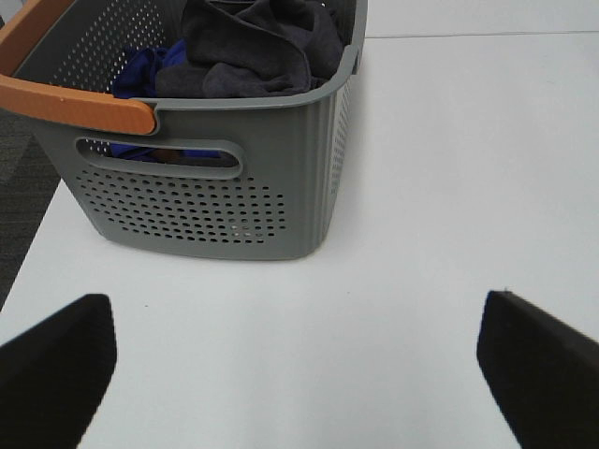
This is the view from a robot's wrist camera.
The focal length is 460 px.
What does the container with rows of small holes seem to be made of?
It seems to be made of plastic.
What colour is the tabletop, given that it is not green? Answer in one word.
White
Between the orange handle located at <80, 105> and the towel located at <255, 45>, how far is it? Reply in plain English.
I'd say 20.6 cm.
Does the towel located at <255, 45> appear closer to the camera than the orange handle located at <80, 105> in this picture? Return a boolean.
false
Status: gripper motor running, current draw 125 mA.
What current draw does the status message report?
125 mA
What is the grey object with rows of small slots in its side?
A laundry basket
